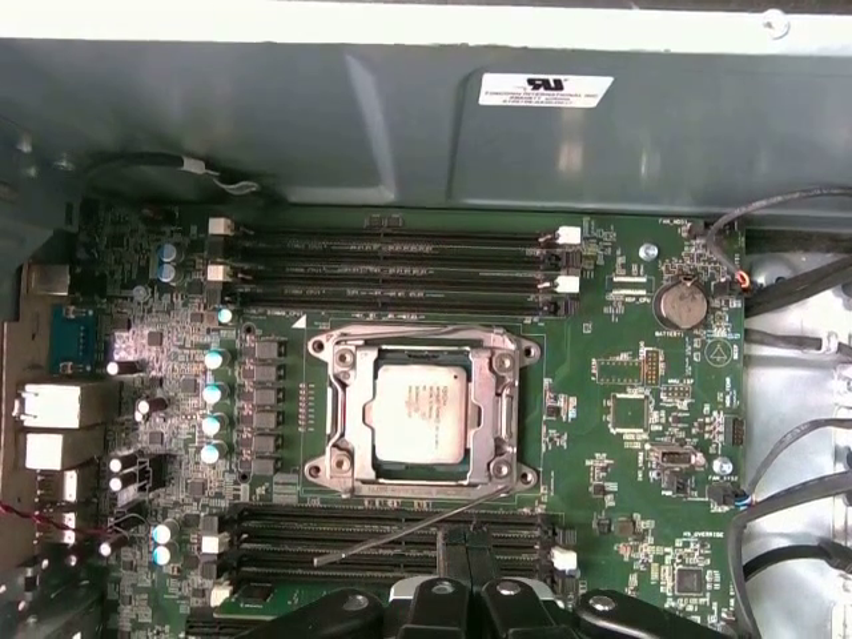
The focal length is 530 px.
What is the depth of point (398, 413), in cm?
22.8
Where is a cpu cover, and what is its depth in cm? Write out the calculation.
Pixel: (502, 417)
Opposite edges: (327, 410), (516, 414)
Span in pixels = √((516 − 327)² + (414 − 410)²) = 189 px
Real span ≈ 8.3 cm
Depth = focal length × real span / span in pixels = 530 × 8.3 / 189 = 23.3 cm
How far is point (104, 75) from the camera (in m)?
0.127
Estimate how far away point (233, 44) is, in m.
0.090
